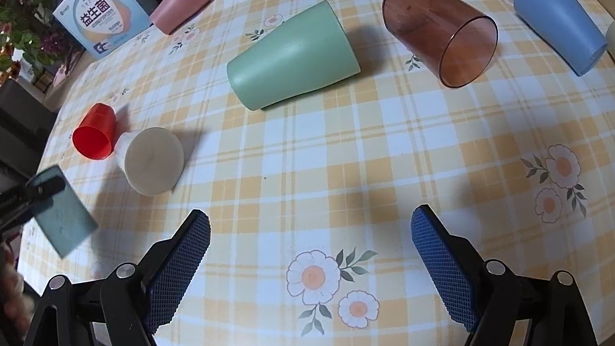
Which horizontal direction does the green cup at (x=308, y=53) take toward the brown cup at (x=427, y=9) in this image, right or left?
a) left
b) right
b)

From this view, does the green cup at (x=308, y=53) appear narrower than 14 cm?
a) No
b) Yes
b)

